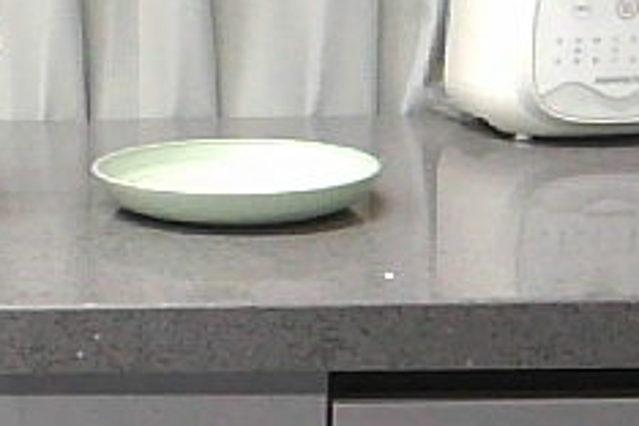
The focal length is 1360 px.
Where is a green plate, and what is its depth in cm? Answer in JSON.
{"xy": [192, 167], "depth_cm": 100.9}
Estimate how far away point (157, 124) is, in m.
1.298
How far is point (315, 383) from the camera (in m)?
0.748
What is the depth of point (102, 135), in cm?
124.9
